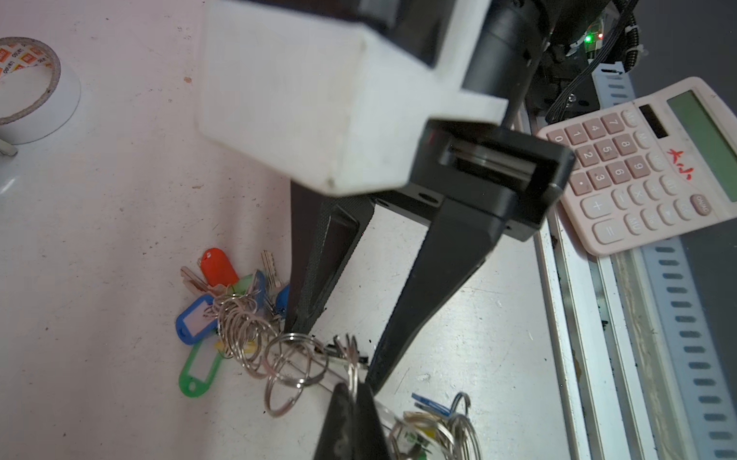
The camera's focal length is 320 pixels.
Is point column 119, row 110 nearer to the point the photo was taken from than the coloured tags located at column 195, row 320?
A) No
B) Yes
A) No
